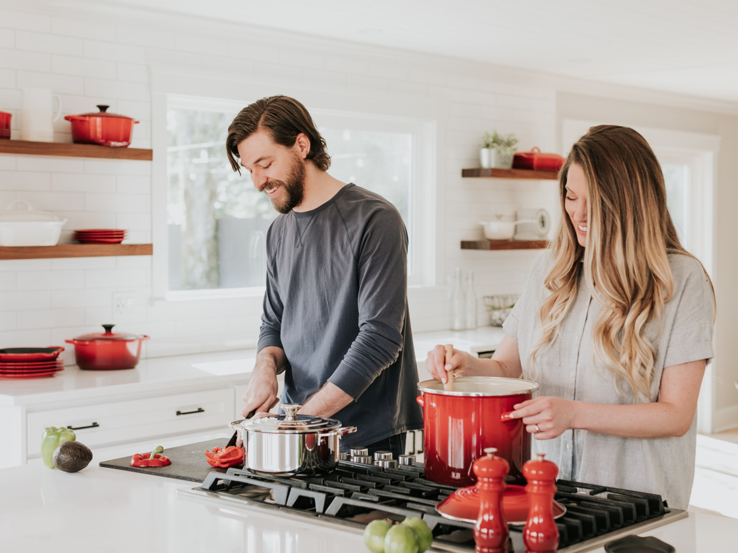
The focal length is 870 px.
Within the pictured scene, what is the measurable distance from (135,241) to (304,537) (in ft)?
9.21

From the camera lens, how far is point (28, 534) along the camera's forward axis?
4.90ft

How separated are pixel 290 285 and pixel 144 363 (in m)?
1.78

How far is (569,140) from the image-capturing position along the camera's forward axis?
19.6 feet

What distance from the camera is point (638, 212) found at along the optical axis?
176 cm

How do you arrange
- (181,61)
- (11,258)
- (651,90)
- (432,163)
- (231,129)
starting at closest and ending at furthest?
(231,129), (11,258), (181,61), (432,163), (651,90)

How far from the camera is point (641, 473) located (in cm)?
180

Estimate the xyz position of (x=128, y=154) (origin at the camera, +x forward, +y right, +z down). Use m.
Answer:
(3.73, -1.02, -0.52)

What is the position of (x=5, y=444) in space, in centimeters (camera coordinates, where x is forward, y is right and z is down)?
(317, -131, 61)

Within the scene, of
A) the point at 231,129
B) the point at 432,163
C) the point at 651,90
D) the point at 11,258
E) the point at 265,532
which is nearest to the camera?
the point at 265,532

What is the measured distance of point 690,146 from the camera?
6.82 meters

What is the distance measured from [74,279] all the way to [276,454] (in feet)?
8.02

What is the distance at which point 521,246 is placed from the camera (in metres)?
5.28

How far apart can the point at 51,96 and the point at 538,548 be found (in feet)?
9.91

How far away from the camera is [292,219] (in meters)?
2.40

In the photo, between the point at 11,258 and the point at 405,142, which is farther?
the point at 405,142

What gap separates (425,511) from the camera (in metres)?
1.43

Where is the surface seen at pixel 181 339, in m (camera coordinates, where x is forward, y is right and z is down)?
(4.17, -0.89, 0.30)

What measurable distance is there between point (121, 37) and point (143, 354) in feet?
4.70

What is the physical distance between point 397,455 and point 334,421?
1.98 feet

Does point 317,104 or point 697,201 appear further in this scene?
point 697,201

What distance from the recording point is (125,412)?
11.1 feet

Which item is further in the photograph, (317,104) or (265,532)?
(317,104)
